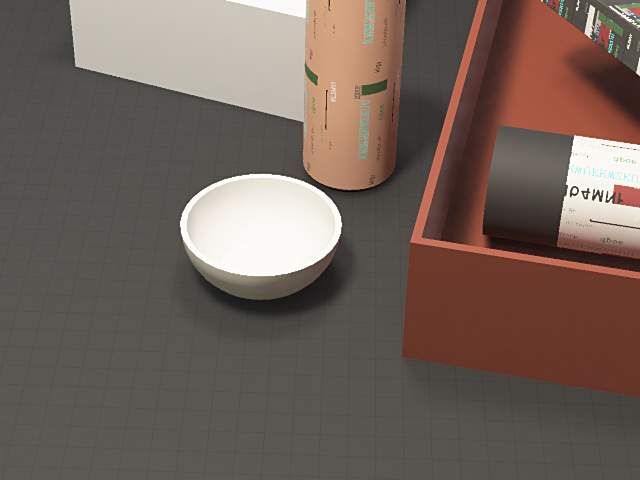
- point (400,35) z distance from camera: 84 cm
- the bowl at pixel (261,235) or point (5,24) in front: The bowl at pixel (261,235)
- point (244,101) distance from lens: 95 cm
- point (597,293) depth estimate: 74 cm
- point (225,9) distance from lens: 91 cm
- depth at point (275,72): 93 cm
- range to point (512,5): 105 cm
